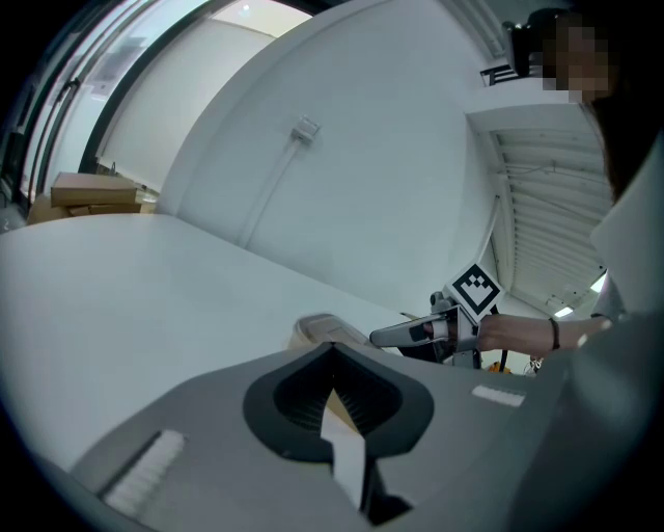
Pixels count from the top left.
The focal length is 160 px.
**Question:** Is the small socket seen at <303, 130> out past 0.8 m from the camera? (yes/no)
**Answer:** No.

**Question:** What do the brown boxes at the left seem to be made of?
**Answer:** Cardboard.

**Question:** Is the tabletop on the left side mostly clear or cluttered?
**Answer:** The tabletop is mostly clear, with a large empty white area.

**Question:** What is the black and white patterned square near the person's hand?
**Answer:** It is a printed square marker, like the kind used for camera tracking.

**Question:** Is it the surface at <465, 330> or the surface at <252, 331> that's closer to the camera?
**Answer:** The surface at <465, 330>, I think.

